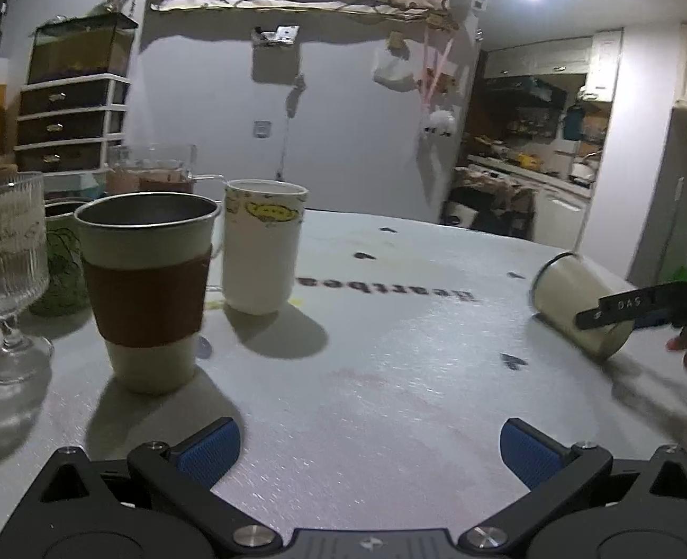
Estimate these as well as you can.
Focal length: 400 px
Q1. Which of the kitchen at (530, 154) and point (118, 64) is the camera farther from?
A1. kitchen at (530, 154)

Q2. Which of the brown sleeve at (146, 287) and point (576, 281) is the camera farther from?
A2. point (576, 281)

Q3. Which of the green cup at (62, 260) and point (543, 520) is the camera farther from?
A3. green cup at (62, 260)

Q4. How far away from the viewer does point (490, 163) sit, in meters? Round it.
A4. 3.03

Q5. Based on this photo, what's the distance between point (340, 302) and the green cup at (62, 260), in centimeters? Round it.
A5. 25

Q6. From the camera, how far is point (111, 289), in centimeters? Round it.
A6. 17

